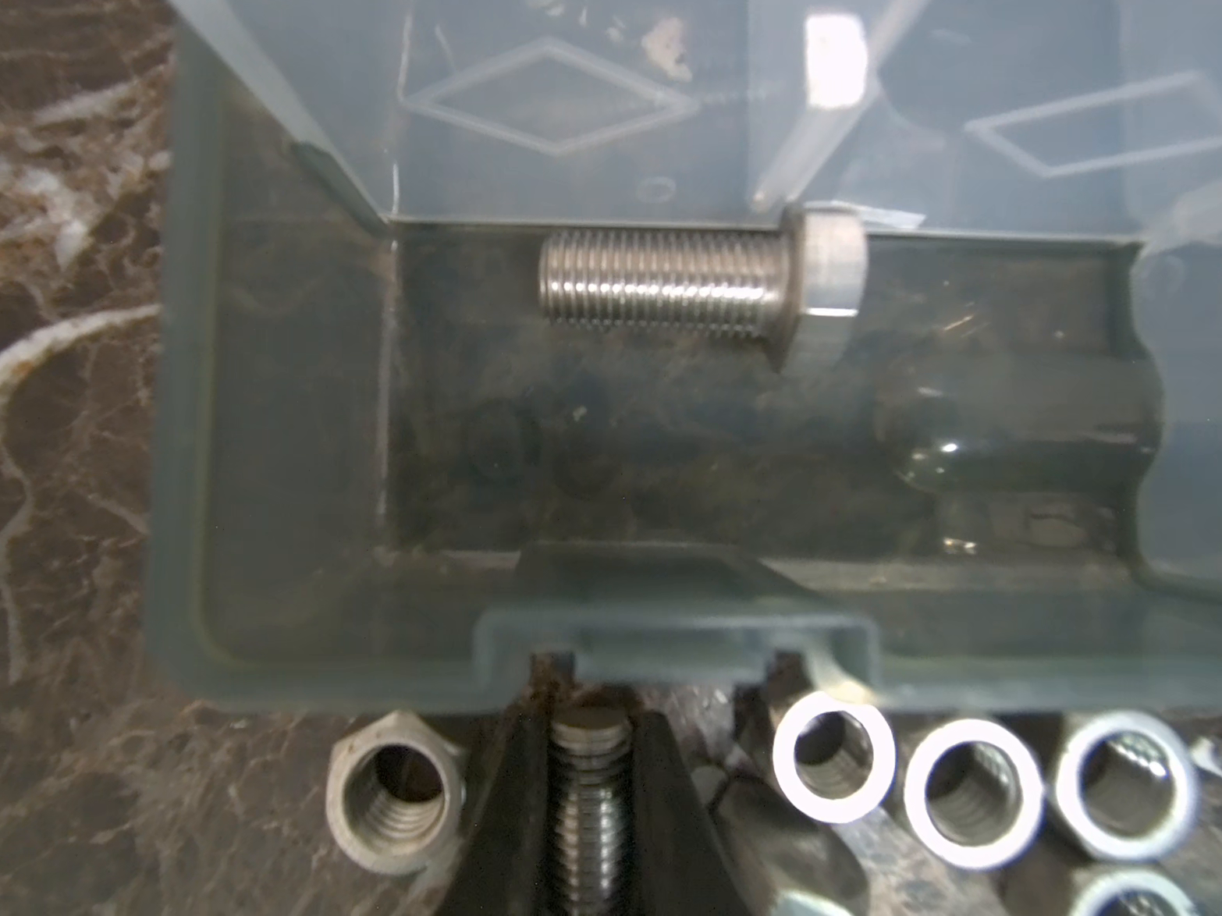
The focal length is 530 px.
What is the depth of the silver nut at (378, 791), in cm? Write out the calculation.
True size ≈ 2.3 cm
Opposite edges: (325, 791), (463, 793)
Apparent size = sqrt((463 - 325)^2 + (793 - 791)^2) = 138 px
Depth = focal length * true size / apparent size = 530 * 2.3 / 138 = 8.8 cm
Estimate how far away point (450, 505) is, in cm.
10.0
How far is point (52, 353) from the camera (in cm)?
10.3
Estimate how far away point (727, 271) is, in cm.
8.4
